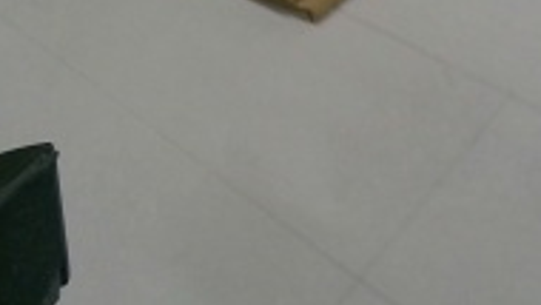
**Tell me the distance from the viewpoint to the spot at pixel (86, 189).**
approximately 23.2 centimeters

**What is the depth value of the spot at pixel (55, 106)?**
approximately 25.8 centimeters

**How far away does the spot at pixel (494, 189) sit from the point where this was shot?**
approximately 20.6 centimeters

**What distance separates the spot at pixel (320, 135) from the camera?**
approximately 23.0 centimeters

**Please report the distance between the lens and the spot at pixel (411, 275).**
approximately 19.4 centimeters

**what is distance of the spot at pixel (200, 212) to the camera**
approximately 21.9 centimeters

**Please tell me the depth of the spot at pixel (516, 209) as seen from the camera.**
approximately 20.1 centimeters

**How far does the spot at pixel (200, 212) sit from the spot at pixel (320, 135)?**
approximately 5.2 centimeters

